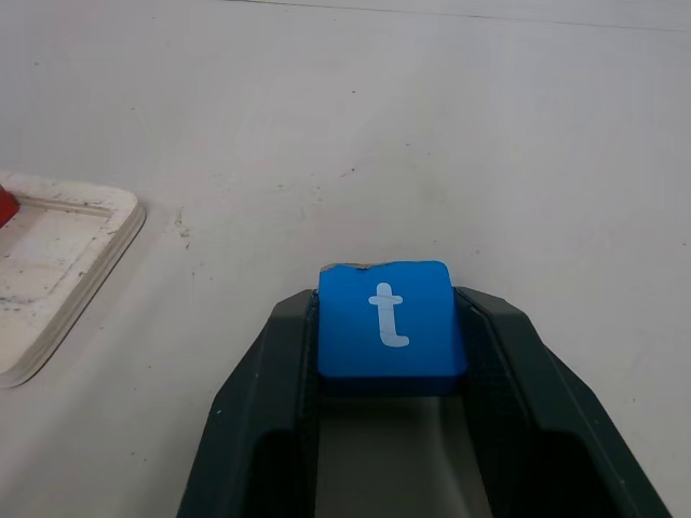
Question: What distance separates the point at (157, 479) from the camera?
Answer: 3.0 in

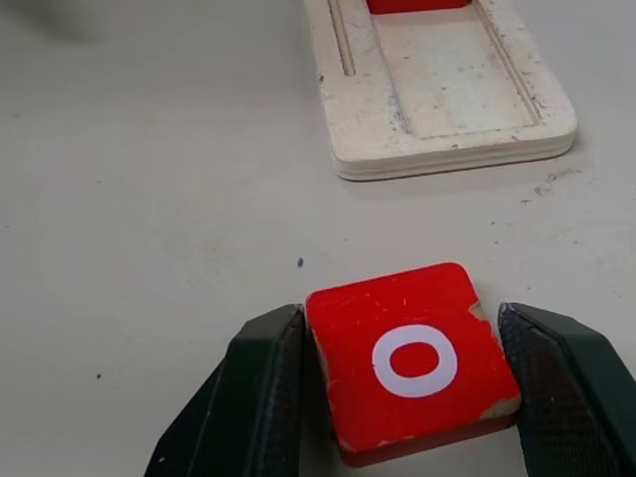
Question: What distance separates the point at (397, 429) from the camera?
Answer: 3.4 in

